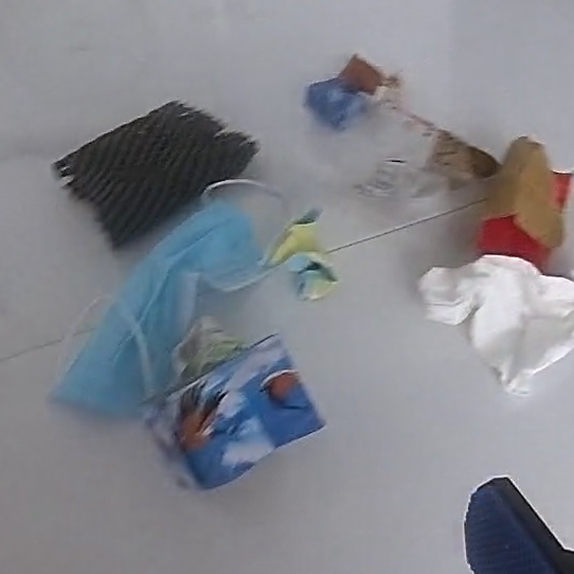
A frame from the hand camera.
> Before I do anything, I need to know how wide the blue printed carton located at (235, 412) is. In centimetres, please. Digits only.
5
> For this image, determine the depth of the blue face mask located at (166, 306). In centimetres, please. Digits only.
36
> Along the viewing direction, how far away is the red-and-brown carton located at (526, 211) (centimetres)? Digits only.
34
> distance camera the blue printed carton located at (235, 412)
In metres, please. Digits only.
0.30
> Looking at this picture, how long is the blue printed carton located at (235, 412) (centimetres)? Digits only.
7
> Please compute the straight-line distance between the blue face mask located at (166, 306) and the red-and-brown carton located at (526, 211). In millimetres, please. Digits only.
213
